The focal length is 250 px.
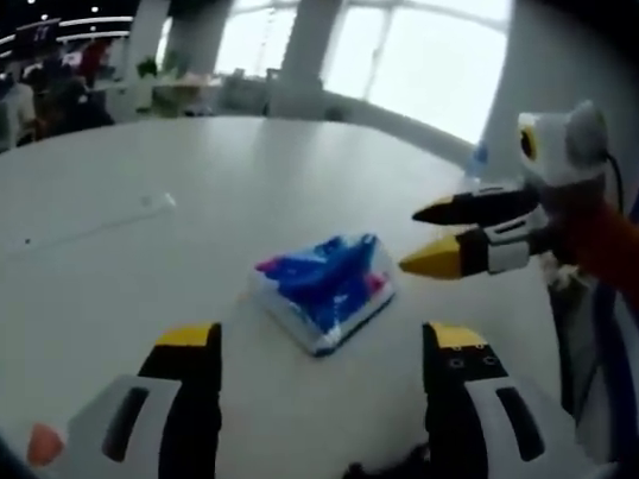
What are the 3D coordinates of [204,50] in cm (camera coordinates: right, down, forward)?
(-212.8, -339.7, 329.4)

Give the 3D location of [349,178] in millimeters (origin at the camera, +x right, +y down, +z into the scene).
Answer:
(70, -139, 567)

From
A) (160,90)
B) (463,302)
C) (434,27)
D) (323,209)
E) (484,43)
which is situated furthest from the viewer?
(160,90)

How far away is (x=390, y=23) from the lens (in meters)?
1.663

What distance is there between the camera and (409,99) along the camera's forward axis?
74.17 inches

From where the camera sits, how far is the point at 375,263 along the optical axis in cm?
31.4

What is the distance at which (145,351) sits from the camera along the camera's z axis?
14.4cm

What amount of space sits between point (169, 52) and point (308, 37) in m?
3.660

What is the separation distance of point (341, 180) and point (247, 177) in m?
0.212

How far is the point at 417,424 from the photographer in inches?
5.84

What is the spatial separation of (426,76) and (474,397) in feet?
7.713

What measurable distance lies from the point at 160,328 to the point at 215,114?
7.541ft

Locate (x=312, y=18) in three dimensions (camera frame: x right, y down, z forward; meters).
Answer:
(-0.079, -2.513, 2.066)

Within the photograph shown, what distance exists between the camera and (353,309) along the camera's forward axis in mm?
237

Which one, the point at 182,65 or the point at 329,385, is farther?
the point at 182,65

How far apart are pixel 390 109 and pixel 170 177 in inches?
85.55

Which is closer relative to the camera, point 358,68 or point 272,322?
point 272,322

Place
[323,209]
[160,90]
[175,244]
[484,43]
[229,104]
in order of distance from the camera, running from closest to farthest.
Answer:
[175,244], [323,209], [484,43], [229,104], [160,90]

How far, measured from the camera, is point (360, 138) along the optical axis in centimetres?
114.7

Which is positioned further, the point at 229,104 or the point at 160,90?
the point at 160,90

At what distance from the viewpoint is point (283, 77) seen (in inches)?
45.37

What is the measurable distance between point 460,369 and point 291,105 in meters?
1.400

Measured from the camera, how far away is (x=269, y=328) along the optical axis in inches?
7.96
